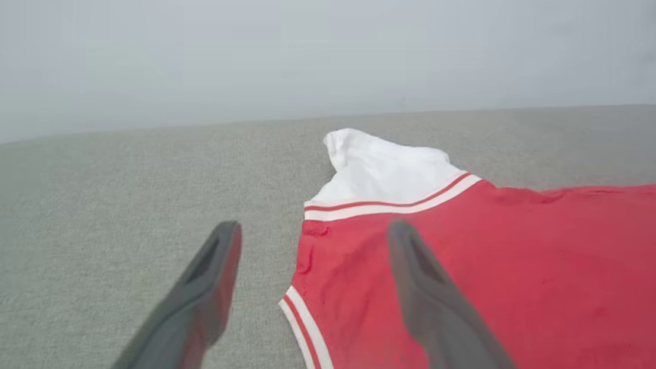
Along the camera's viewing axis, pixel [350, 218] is 11.7 inches out.
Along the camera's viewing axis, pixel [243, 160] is 15.2 inches out.
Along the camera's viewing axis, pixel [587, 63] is 26.8 inches out.
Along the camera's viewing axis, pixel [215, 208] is 12.6 inches out.
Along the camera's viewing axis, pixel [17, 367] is 8.2 inches out.
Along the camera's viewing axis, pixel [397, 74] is 24.9 inches out.
